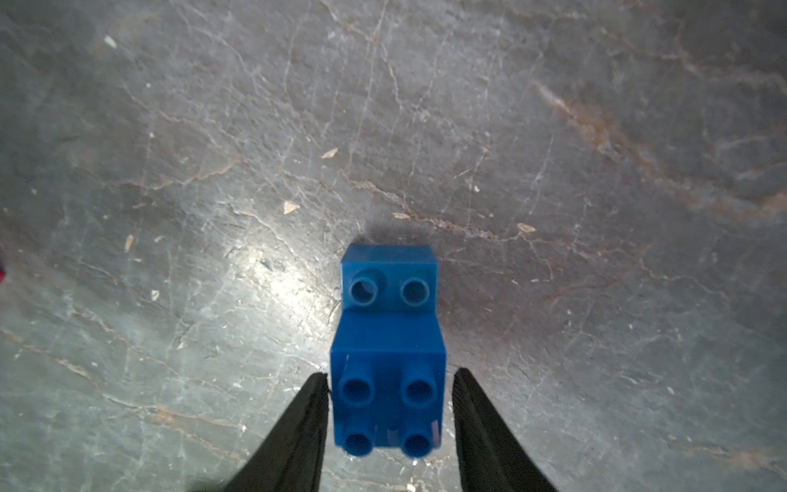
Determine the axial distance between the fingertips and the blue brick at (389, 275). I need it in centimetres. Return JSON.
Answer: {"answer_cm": 1.2}
